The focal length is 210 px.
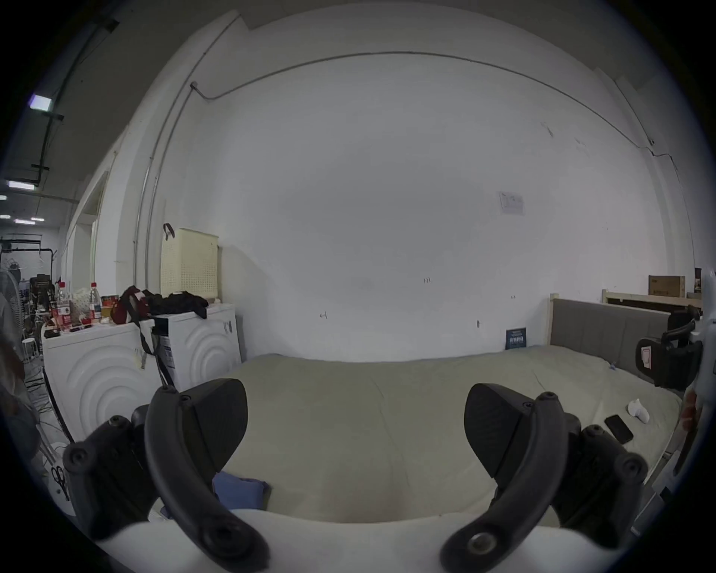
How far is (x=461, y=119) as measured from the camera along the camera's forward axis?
45.40 inches

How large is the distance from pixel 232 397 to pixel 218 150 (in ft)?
7.22

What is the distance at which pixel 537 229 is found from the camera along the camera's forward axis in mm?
1121

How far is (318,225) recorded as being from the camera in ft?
4.26

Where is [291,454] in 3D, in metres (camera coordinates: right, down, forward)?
(-0.184, 0.459, 0.444)

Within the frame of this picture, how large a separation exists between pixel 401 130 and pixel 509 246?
1094mm

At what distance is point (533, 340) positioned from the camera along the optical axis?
113.8cm

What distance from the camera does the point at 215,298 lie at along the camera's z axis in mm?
1288

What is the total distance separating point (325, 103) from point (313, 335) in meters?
1.78

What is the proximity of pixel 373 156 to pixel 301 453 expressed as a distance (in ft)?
5.16

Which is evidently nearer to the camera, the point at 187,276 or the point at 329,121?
the point at 187,276

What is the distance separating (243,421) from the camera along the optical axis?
80 mm

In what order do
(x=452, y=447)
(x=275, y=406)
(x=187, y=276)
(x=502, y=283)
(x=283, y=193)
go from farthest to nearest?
(x=283, y=193)
(x=502, y=283)
(x=187, y=276)
(x=275, y=406)
(x=452, y=447)

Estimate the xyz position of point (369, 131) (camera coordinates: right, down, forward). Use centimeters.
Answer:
(7.9, -110.7, 123.8)

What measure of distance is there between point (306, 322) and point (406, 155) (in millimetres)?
1291

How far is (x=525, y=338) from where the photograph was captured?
3.760ft

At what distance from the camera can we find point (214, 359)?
1.00m

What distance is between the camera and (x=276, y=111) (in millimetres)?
1311

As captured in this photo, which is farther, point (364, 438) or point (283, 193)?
point (283, 193)

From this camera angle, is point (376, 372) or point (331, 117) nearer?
point (376, 372)

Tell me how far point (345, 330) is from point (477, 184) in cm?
131.2

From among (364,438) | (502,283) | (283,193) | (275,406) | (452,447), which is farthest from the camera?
(283,193)

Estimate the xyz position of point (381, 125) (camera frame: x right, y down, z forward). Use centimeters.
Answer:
(16.3, -116.7, 122.7)
